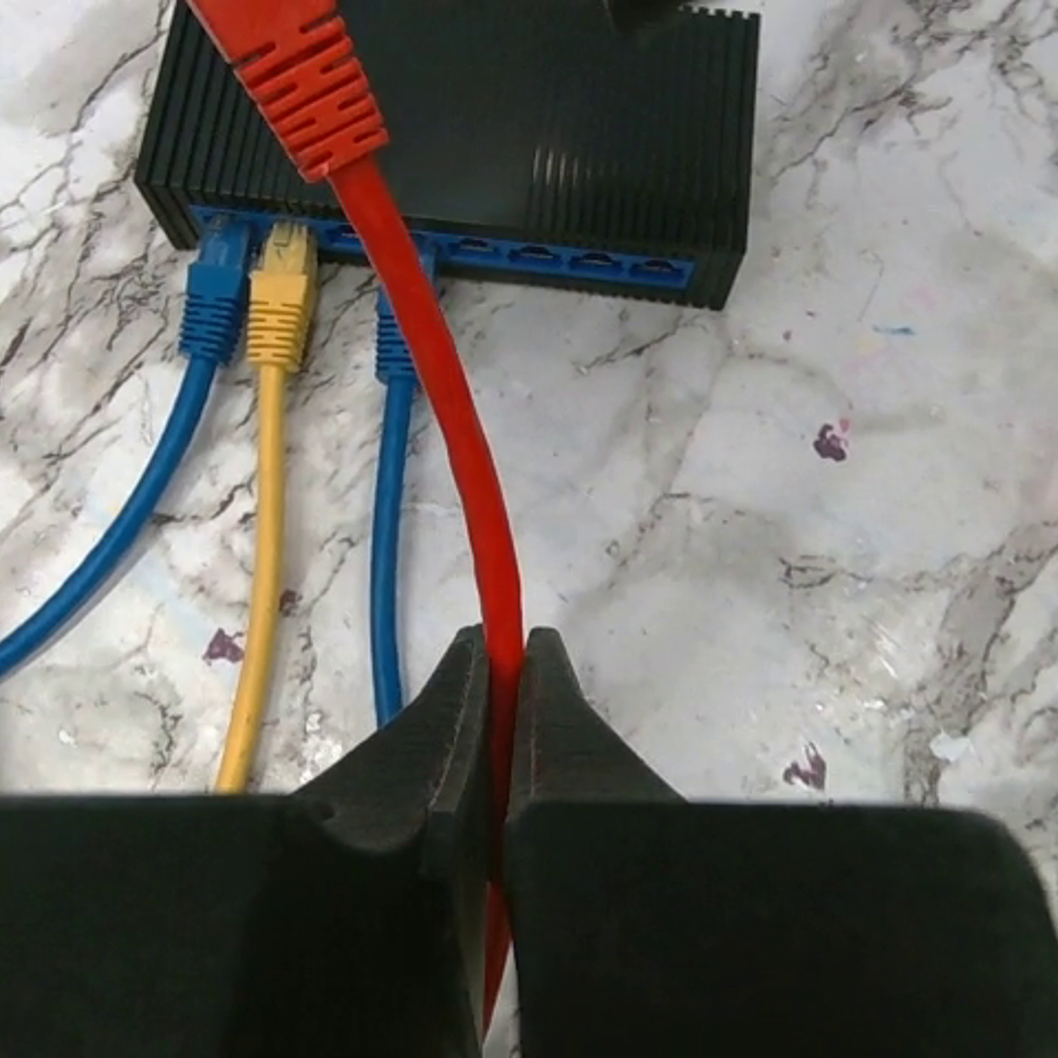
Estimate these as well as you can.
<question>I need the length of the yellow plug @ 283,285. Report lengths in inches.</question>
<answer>Around 1.3 in long.</answer>
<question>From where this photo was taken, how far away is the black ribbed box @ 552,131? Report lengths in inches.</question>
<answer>I'd estimate 7.9 in.</answer>
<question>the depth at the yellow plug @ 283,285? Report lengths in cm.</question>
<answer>Depth: 19.9 cm.</answer>
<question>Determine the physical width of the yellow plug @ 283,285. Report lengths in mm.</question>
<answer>Probably around 14 mm.</answer>
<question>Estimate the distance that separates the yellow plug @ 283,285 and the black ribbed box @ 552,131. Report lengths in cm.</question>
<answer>approx 7.2 cm</answer>
